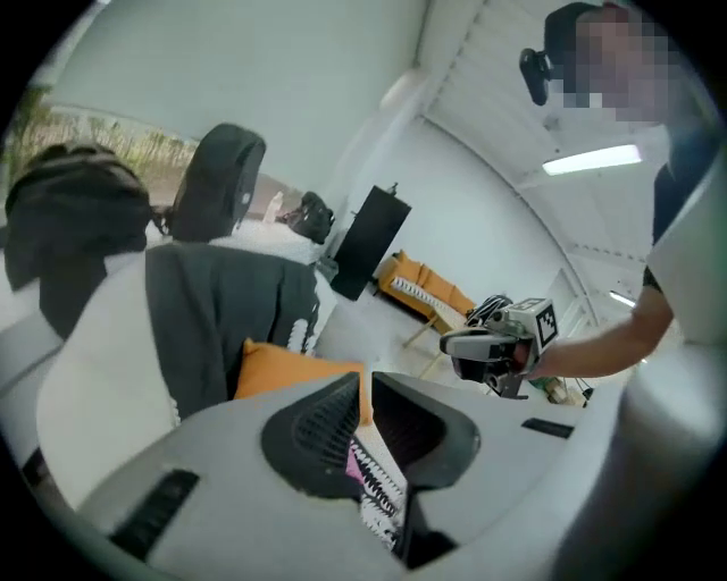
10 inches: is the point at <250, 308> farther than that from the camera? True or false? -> True
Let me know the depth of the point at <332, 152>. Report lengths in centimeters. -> 117.2 centimeters
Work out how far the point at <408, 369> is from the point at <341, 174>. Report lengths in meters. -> 1.923 meters
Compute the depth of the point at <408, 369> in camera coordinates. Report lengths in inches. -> 55.8 inches
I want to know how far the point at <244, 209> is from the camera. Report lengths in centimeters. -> 54.7 centimeters
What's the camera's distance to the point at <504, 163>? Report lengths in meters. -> 1.945 meters
